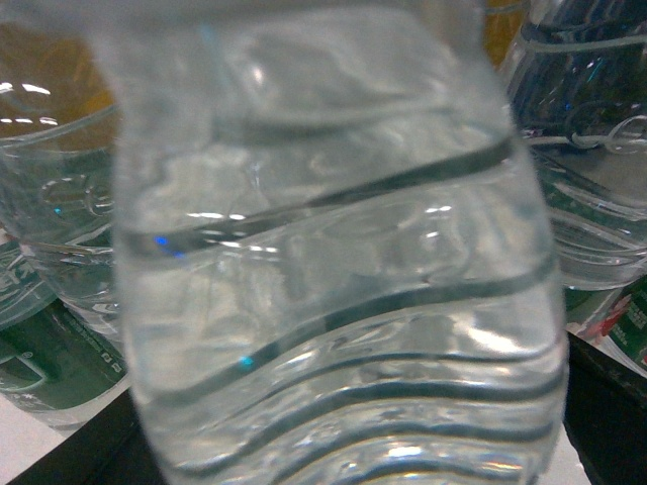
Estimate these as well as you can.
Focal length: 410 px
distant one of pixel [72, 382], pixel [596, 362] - Pixel [72, 382].
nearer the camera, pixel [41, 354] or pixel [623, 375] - Pixel [623, 375].
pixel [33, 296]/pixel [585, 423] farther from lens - Pixel [33, 296].
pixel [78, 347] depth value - 5.6 in.
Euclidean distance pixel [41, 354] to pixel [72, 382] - 0.8 in.
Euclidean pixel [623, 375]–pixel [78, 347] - 6.3 in.
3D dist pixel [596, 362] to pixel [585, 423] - 0.5 in.
